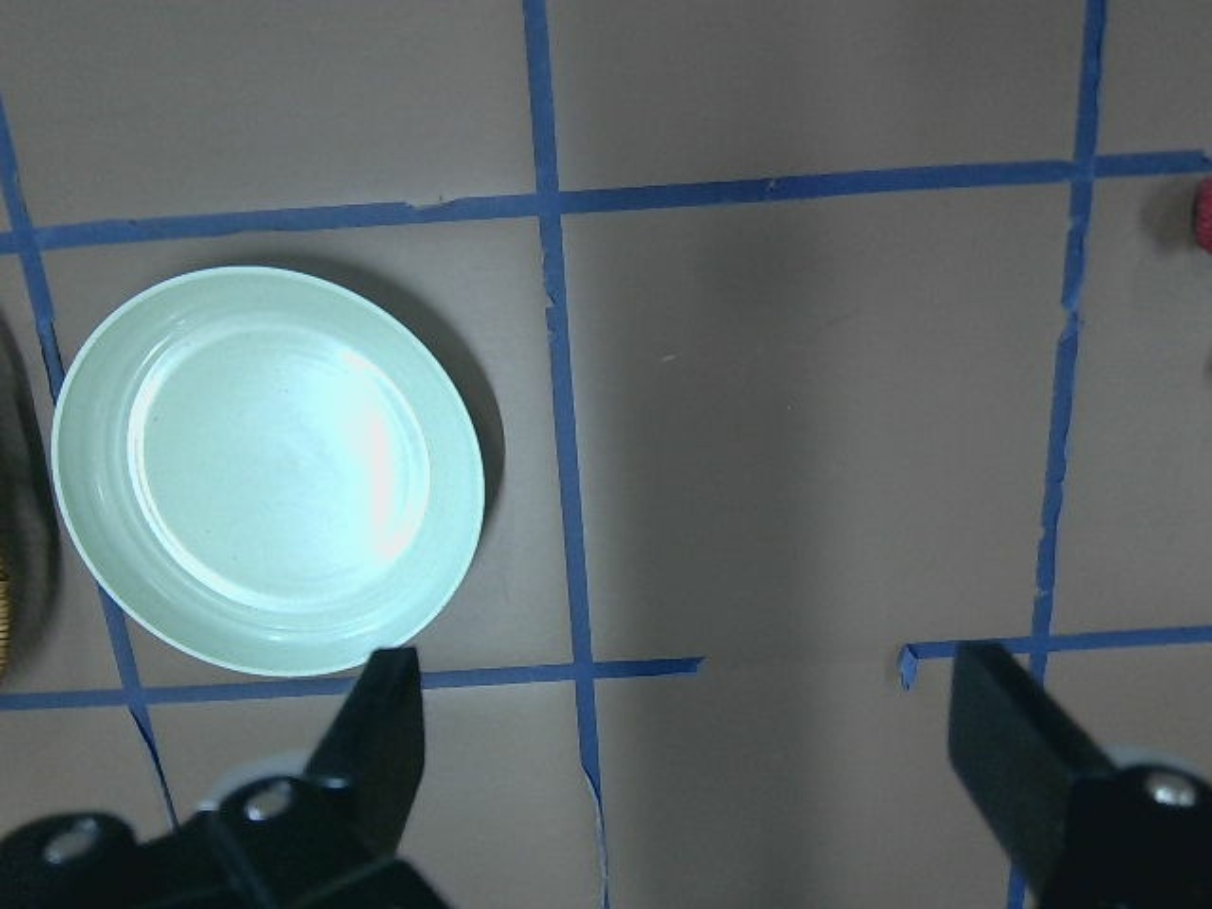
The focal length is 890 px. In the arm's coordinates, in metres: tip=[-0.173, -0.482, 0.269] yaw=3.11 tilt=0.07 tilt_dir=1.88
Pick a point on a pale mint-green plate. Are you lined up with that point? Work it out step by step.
Pale mint-green plate: at (267, 453)
Spot straight below the gripper: (644, 381)
Offset right in the picture ≈ -0.180 m
Offset up in the picture ≈ -0.031 m
Picture right, in the arm's axes = (cos(yaw), sin(yaw)) = (cos(3.11), sin(3.11)) = (-1.000, 0.032)
Picture up, in the arm's axes = (-sin(yaw), cos(yaw)) = (-0.032, -1.000)
Move = offset right × picture right + offset up × picture up = -0.180 × (-1.000, 0.032) + (-0.031) × (-0.032, -1.000) = (0.181, 0.025) m
Target = tip + move = (-0.173, -0.482) + (0.181, 0.025) = (0.008, -0.457) m
Length of the move = √(0.181² + 0.025²) = 0.183 m
Lined up (within 0.02 m)? 0.183 ≥ 0.02, so no
